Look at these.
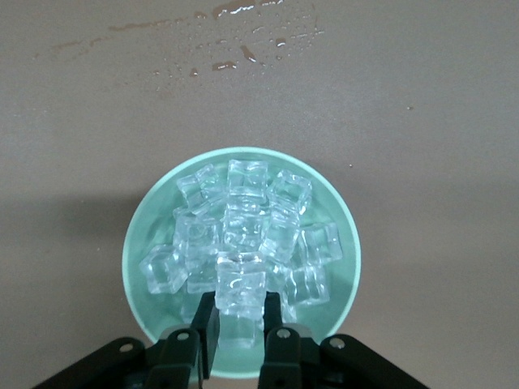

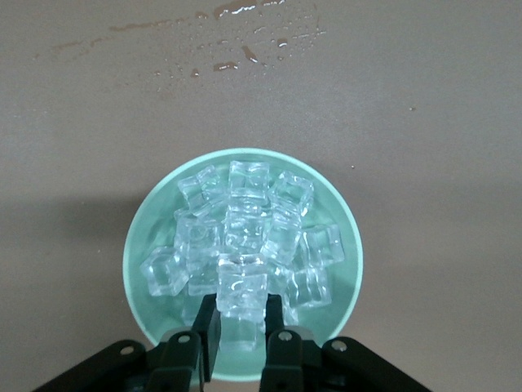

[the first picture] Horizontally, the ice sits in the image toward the left.
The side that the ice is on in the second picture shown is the left.
